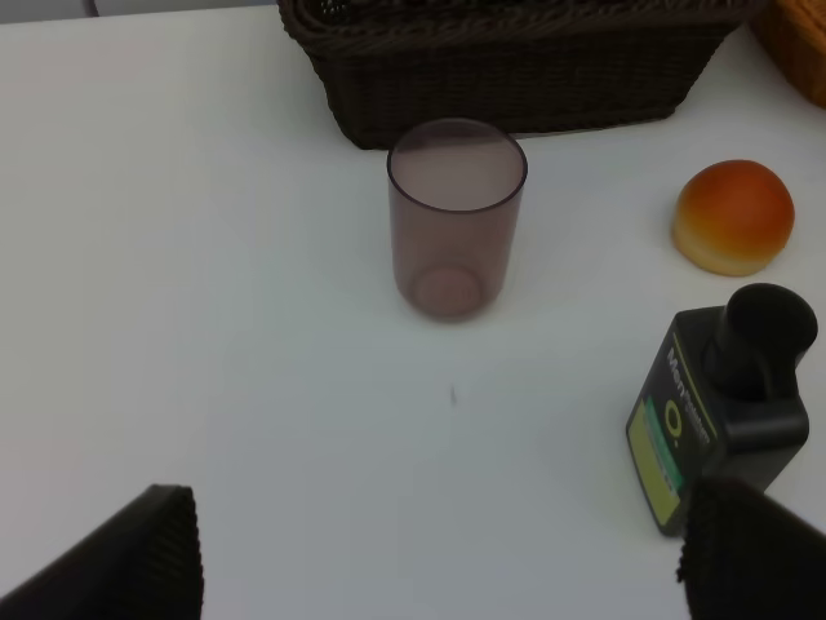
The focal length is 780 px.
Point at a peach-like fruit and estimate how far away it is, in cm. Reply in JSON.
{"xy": [735, 215], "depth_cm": 43.0}
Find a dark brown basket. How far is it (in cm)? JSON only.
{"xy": [516, 66], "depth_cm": 47.1}
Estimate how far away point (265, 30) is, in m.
0.603
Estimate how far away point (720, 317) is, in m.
0.282
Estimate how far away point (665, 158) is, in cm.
51.9
